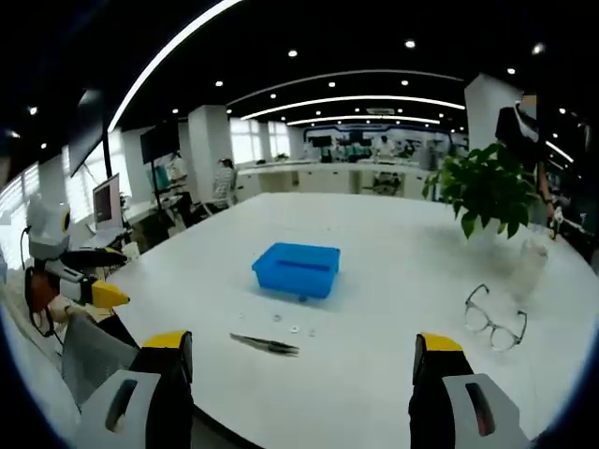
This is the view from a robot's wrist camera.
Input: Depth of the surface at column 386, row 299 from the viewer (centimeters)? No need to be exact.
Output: About 35 cm
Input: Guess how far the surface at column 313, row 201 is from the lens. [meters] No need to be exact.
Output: About 1.03 m
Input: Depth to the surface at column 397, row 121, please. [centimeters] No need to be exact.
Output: About 464 cm
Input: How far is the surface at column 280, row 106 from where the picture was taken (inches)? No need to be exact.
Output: About 178 in
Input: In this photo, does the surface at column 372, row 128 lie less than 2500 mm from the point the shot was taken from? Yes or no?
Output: No
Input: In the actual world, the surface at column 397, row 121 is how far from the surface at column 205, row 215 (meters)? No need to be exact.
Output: About 5.69 m
